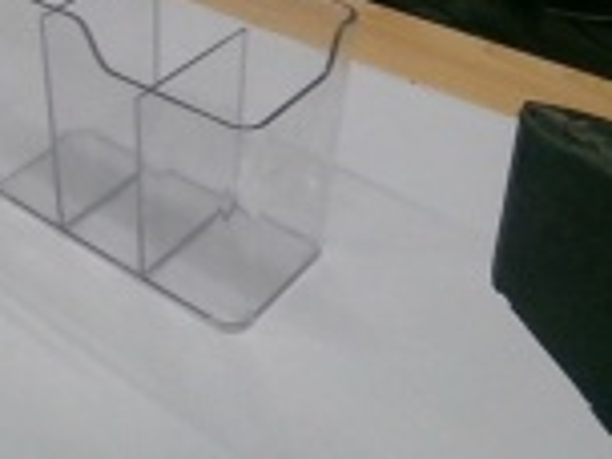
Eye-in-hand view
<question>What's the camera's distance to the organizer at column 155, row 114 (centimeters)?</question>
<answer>Its depth is about 26.6 centimeters.</answer>
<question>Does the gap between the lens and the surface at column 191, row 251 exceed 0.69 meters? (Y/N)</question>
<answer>N</answer>
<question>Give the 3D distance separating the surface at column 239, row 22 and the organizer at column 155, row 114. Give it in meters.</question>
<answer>I'd say 0.059 meters.</answer>
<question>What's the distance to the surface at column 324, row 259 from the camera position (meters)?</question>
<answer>I'd estimate 0.341 meters.</answer>
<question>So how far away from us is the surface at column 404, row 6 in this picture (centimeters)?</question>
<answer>Roughly 187.2 centimeters.</answer>
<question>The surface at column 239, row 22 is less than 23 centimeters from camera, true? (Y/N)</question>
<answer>N</answer>
